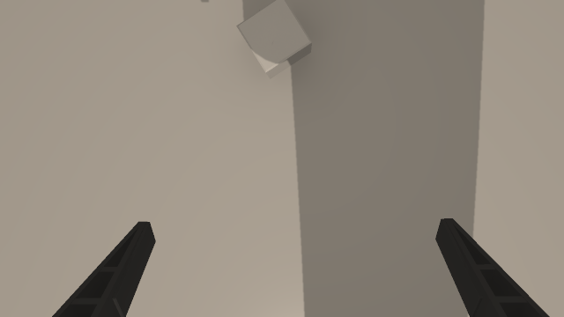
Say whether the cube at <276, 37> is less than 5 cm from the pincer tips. No.
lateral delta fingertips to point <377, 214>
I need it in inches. Right by 2 in.
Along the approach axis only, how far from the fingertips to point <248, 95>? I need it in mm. ~115 mm.
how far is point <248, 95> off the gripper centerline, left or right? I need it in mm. Left by 25 mm.
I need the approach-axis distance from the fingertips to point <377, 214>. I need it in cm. ~8 cm.
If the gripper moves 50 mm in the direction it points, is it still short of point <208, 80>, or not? Yes.
